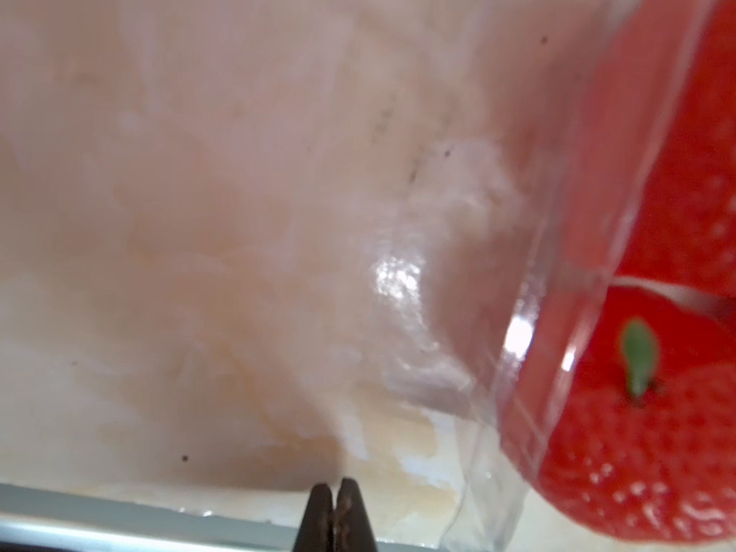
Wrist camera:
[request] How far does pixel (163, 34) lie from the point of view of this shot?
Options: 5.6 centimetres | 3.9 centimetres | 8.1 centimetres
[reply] 5.6 centimetres
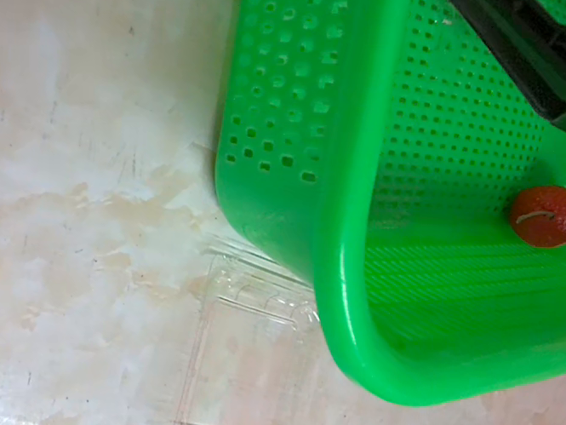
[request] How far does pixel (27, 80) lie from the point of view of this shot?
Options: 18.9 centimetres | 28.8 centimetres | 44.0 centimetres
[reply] 18.9 centimetres
